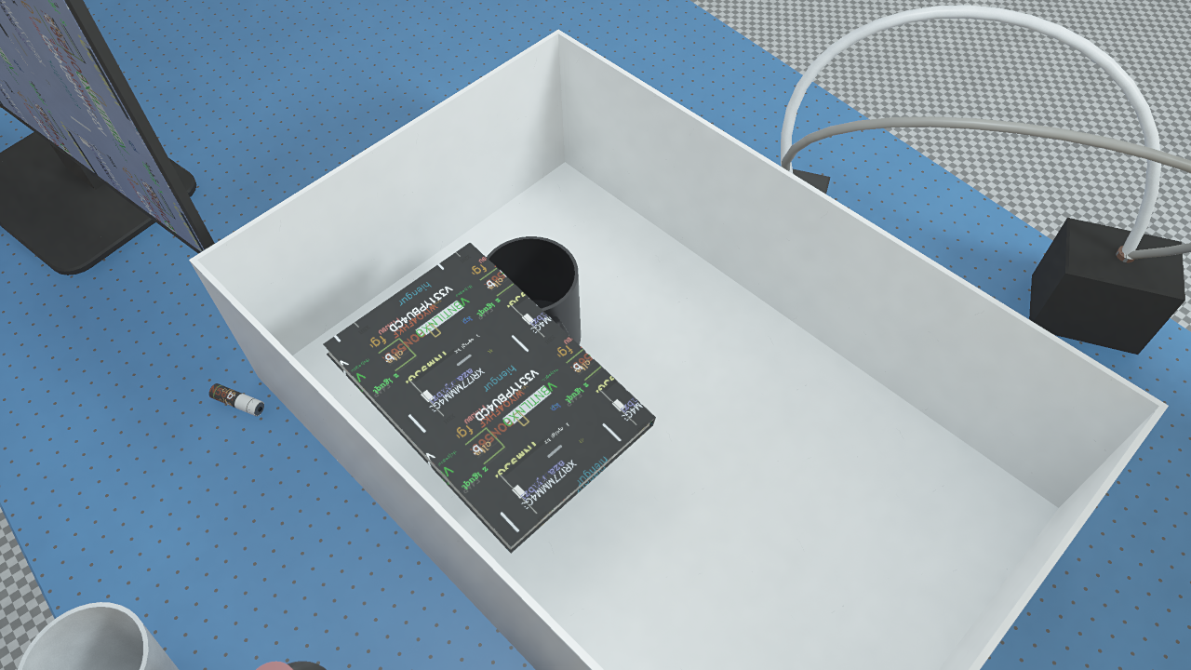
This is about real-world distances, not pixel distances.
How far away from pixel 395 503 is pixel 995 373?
18.86 inches

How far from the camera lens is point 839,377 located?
2.709 feet

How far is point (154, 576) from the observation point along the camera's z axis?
2.384 feet

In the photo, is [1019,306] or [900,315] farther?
[1019,306]

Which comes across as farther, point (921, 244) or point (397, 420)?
point (921, 244)

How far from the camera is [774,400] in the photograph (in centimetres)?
81.2

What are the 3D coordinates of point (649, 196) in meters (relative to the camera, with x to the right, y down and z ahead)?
(0.054, -0.141, 0.912)

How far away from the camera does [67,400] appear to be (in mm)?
824

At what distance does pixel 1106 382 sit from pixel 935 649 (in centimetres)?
23.6

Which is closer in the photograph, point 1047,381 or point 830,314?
point 1047,381

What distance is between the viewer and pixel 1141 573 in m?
0.719

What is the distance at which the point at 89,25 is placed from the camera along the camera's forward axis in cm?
60.7

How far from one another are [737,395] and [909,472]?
16.0 centimetres

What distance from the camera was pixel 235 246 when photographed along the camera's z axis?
2.354ft

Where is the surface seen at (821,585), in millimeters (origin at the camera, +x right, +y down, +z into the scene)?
(180, 200, 713)

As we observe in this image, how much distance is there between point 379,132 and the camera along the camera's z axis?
1027 mm

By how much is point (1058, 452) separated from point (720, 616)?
0.976 feet
